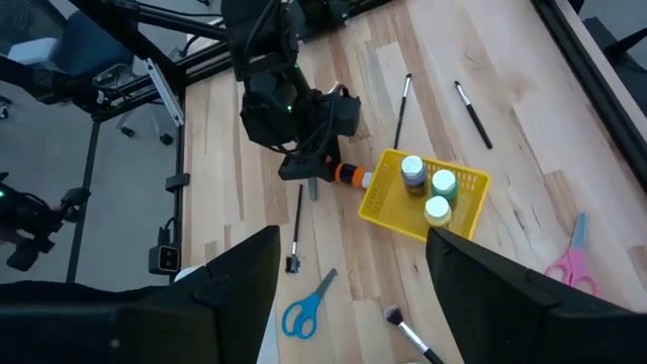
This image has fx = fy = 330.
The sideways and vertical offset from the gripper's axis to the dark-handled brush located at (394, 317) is 8.8 cm right and 28.0 cm down.
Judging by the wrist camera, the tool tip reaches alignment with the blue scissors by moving down.
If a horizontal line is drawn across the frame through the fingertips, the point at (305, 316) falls below it.
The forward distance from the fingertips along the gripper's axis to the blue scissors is 31.2 cm.
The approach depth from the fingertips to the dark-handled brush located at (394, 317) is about 26.5 cm.
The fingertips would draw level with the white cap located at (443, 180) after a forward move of 28.4 cm.
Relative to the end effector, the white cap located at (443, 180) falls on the right.
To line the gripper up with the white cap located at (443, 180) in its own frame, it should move 13.6 cm right and 8.3 cm down.
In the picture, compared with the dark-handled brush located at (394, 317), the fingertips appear higher.
